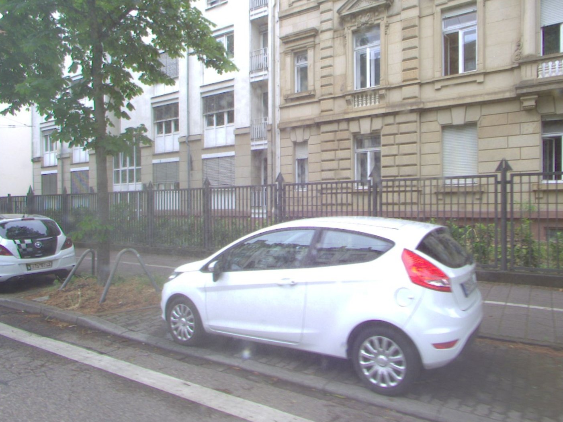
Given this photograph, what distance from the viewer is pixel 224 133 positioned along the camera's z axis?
758 inches

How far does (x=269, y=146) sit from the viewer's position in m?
17.4

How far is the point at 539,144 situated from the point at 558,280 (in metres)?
6.75

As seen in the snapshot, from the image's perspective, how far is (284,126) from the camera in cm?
1684

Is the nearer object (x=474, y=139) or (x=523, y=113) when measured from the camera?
(x=523, y=113)

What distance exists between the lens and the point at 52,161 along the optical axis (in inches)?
1124

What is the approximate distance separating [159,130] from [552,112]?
1914 cm

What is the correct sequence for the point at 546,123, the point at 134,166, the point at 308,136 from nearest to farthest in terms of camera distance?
the point at 546,123, the point at 308,136, the point at 134,166

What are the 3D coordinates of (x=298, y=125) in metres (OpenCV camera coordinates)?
(0.73, -3.43, 16.45)

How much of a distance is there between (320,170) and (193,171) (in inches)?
288

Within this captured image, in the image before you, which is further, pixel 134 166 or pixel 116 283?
pixel 134 166

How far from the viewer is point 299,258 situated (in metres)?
5.48

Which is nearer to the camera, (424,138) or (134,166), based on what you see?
(424,138)

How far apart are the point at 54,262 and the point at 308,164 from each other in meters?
10.5

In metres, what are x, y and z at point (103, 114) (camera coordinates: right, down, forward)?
(-3.11, -1.63, 7.13)

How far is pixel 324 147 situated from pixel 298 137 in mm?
1454

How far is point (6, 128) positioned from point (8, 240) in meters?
32.9

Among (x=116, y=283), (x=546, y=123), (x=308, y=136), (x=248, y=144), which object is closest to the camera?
(x=116, y=283)

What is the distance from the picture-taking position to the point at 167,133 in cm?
2249

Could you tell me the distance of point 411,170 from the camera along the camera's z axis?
1363 centimetres

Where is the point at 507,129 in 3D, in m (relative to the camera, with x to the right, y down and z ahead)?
(7.16, -2.50, 12.06)

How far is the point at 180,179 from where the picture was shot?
20741 mm

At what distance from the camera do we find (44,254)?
338 inches
